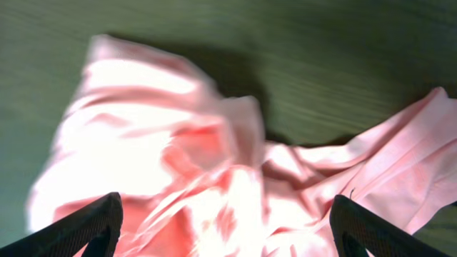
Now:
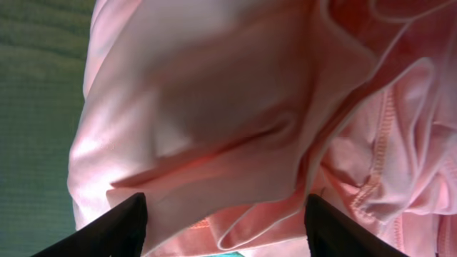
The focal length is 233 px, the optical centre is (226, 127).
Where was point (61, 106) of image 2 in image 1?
[44, 143]
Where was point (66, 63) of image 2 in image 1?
[54, 120]
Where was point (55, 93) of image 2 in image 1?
[43, 135]
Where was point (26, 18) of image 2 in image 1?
[37, 90]
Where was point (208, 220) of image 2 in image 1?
hidden
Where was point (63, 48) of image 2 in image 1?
[55, 111]
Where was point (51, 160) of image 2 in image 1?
[29, 175]
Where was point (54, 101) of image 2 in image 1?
[41, 140]
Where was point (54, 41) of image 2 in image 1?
[50, 105]
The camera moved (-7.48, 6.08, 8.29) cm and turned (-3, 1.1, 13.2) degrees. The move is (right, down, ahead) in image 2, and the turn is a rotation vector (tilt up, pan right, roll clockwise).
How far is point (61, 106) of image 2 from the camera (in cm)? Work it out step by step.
In image 1: (44, 143)
Lens distortion: small
Corrected for the turn = (44, 143) rotated by (3, -1.1, -13.2) degrees = (45, 173)
Parallax in y = 173 - 106 = 67 px
Pixels from centre = 173 - 127 = 46 px
Depth = (focal length × move down - pixels from centre × move ahead) / parallax = (233 × 6.08 - 46 × 8.29) / 67 = (1416.64 - 381.34) / 67 = 1035.3 / 67 = 15.5 cm
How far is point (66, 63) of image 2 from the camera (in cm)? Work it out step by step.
In image 1: (54, 120)
Lens distortion: small
Corrected for the turn = (54, 120) rotated by (3, -1.1, -13.2) degrees = (49, 148)
Parallax in y = 148 - 63 = 85 px
Pixels from centre = 148 - 127 = 21 px
Depth = (focal length × move down - pixels from centre × move ahead) / parallax = (233 × 6.08 - 21 × 8.29) / 85 = (1416.64 - 174.09) / 85 = 1242.55 / 85 = 14.6 cm
